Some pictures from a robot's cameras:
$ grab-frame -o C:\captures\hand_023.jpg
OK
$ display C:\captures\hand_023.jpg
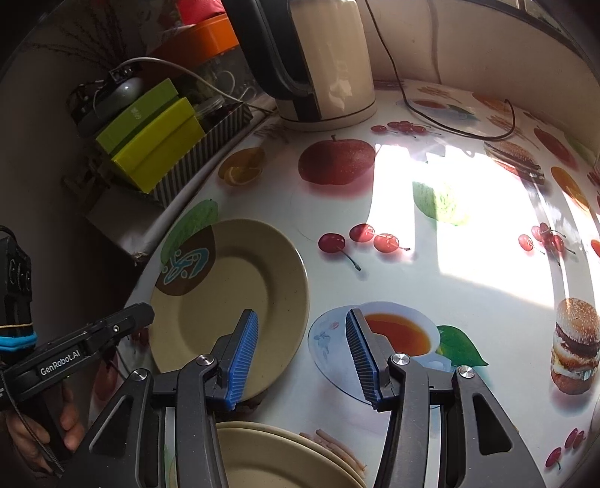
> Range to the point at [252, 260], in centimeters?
17.5cm
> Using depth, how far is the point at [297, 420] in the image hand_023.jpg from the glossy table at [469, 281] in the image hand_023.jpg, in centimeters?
14.8cm
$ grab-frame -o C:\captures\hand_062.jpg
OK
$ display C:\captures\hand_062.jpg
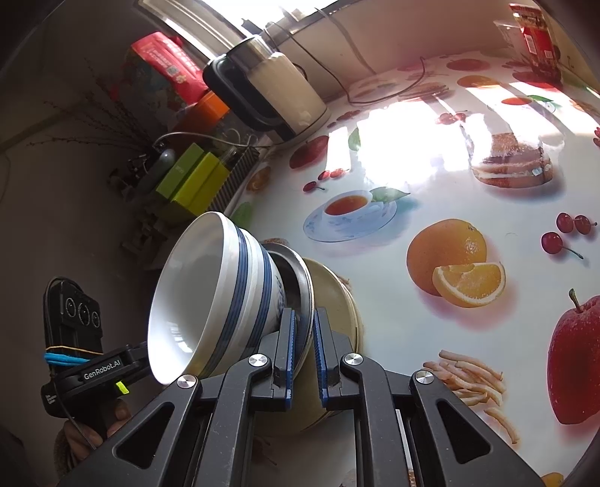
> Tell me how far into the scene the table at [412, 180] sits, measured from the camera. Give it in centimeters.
19.8cm
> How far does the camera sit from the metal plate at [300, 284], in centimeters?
13.4cm
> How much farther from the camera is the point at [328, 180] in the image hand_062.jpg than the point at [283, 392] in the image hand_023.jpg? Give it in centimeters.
15.4cm
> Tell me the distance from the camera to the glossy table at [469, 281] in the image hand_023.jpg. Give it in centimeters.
12.9cm
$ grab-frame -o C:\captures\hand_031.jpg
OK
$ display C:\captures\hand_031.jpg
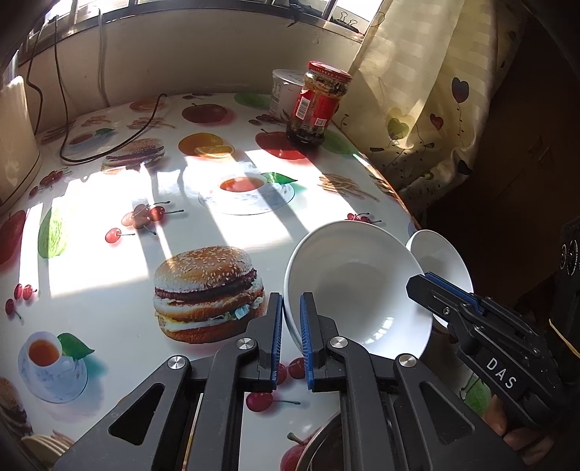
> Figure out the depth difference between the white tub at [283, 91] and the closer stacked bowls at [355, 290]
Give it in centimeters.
14.7cm
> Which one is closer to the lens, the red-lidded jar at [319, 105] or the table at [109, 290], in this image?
The table
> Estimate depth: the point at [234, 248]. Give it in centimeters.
19.9cm
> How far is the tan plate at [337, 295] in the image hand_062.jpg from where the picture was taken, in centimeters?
15.1cm
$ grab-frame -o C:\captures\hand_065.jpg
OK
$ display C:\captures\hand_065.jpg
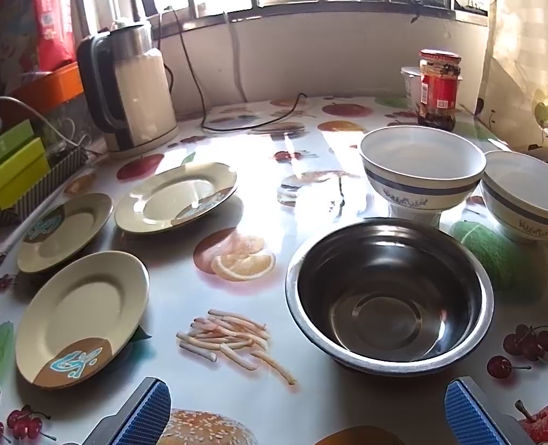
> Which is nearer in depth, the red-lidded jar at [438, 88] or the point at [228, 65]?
The red-lidded jar at [438, 88]
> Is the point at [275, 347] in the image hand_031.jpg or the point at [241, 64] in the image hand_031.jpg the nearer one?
The point at [275, 347] in the image hand_031.jpg
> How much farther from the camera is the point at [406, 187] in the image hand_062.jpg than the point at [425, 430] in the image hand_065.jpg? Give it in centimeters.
5.9cm
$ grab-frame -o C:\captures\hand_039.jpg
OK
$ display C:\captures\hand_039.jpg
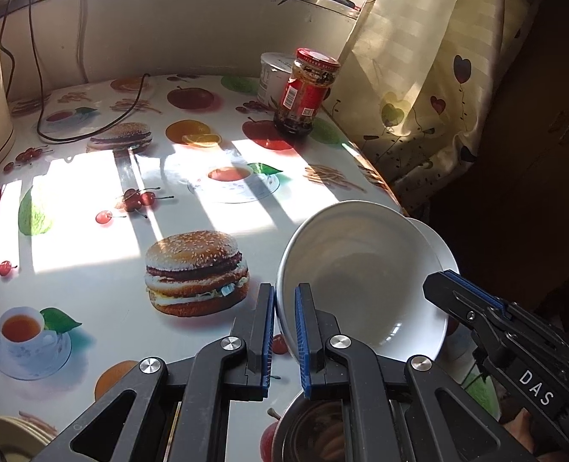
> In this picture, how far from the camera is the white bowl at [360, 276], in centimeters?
16.2cm
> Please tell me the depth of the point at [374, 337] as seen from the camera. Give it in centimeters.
15.5cm
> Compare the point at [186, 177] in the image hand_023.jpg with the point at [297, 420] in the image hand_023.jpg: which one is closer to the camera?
The point at [297, 420] in the image hand_023.jpg
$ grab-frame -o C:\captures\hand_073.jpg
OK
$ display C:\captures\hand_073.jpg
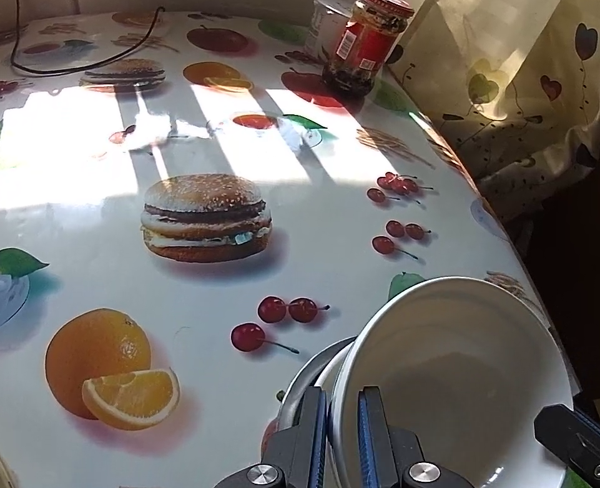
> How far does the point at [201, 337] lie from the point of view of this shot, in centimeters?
21.3cm
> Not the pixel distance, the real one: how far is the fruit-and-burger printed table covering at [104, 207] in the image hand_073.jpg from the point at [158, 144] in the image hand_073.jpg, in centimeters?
7.8cm
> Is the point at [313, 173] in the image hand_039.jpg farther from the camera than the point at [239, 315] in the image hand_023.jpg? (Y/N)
Y
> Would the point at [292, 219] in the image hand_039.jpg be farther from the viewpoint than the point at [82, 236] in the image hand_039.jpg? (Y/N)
Y
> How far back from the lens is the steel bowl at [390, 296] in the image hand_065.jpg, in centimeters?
21.7cm
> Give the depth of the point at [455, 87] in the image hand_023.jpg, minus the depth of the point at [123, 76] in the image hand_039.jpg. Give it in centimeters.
-10.6cm
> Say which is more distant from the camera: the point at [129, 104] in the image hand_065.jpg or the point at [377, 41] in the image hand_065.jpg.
The point at [377, 41] in the image hand_065.jpg
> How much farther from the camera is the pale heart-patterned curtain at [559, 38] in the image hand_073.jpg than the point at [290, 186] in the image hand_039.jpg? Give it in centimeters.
15.8cm
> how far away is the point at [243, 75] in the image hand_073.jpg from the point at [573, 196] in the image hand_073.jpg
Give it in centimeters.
86.6cm
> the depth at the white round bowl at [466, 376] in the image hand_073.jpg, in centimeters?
14.7cm
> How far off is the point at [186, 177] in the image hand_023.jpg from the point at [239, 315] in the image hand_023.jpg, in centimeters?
23.8cm
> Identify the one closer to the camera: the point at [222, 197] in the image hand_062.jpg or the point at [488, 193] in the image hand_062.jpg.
The point at [488, 193] in the image hand_062.jpg
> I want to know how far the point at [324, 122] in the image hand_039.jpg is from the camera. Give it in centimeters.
45.3cm
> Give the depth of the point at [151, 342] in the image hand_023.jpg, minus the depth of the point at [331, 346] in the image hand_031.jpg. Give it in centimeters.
8.0cm
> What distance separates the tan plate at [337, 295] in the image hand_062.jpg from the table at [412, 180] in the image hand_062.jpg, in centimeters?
13.9cm
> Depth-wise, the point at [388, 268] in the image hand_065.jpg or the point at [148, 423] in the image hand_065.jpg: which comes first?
The point at [148, 423] in the image hand_065.jpg
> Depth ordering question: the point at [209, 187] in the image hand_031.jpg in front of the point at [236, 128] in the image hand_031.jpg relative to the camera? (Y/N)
Y
